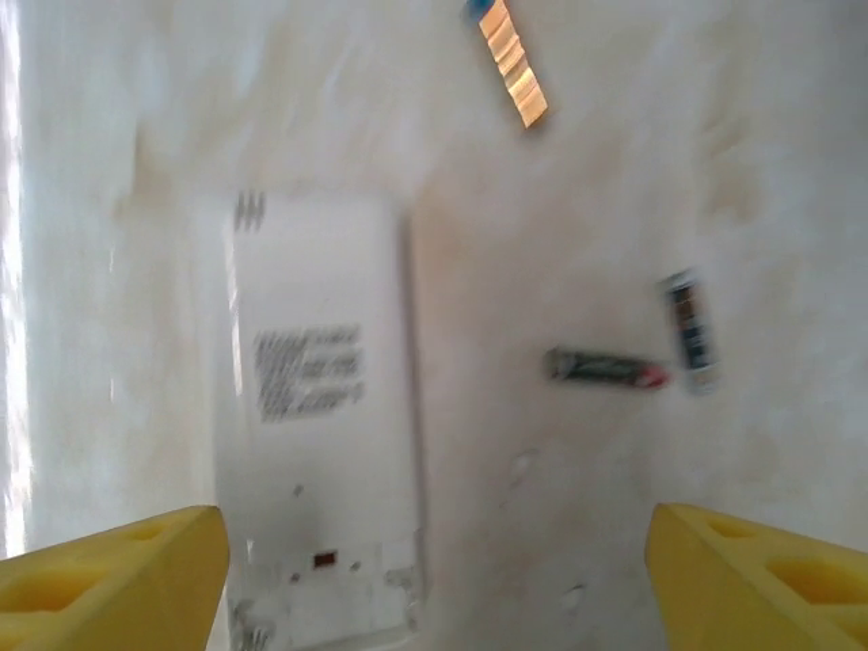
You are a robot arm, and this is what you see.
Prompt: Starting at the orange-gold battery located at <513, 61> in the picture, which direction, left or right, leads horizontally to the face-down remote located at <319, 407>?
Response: Left.

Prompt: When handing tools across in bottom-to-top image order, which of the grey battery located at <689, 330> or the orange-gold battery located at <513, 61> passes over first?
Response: The grey battery.

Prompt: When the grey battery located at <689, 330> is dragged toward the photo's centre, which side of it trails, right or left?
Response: Right.

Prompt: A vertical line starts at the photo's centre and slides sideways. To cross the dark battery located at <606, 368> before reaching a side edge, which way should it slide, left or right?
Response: Right.

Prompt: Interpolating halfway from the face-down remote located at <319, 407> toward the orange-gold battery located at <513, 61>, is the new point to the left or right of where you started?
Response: Right.

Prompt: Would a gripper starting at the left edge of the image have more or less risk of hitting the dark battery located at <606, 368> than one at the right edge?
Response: Less.

